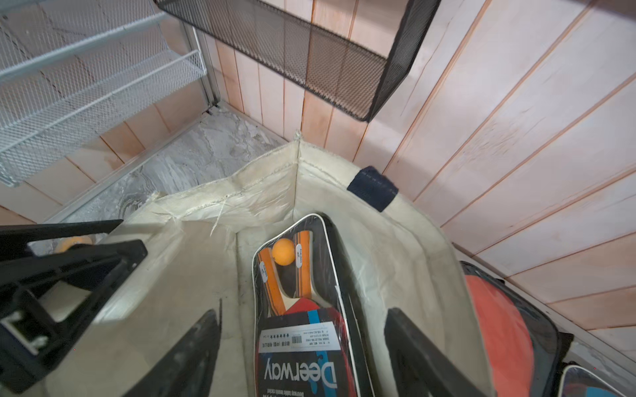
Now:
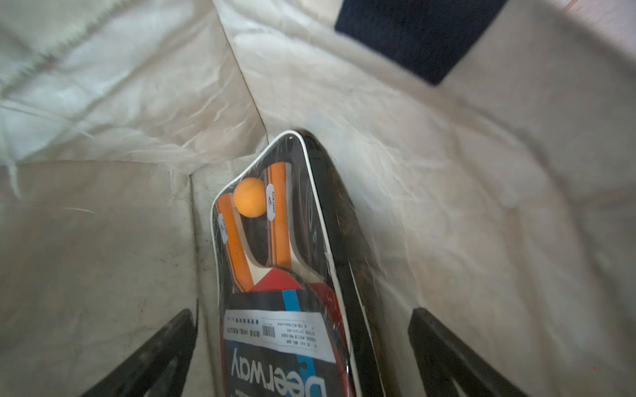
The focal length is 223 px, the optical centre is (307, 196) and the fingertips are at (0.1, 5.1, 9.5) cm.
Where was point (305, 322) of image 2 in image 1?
[322, 329]
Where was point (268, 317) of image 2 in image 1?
[297, 330]
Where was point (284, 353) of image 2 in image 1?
[307, 352]
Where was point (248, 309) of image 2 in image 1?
[280, 327]
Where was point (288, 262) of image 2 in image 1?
[309, 294]
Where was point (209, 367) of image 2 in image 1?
[244, 376]
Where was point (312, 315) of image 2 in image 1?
[327, 323]
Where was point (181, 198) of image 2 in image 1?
[230, 249]
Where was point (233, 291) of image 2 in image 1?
[268, 316]
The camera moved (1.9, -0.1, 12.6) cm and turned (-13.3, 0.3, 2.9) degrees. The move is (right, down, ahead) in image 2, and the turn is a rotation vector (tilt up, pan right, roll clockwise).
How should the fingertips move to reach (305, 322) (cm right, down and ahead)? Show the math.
Same point in image 1: (322, 329)
Lens distortion: small, but non-square pixels can throw off triangulation
Depth ≈ 13.7 cm
Right of the camera ≈ -0.1 cm
Down from the camera ≈ 7.3 cm
Offset = (right, down, depth) − fingertips = (-0.1, 7.3, 13.7) − (0.1, 5.1, 9.5) = (-0.2, 2.2, 4.2) cm
Would closing now pinch that exact spot? no
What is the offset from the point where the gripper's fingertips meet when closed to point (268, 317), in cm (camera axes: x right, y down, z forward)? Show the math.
Same point in image 1: (297, 330)
Lens distortion: small, but non-square pixels can throw off triangulation
Depth ≈ 16.0 cm
Right of the camera ≈ -2.8 cm
Down from the camera ≈ 8.2 cm
Offset = (right, down, depth) − fingertips = (-2.8, 8.2, 16.0) − (0.1, 5.1, 9.5) = (-2.9, 3.1, 6.5) cm
Would closing now pinch that exact spot? no
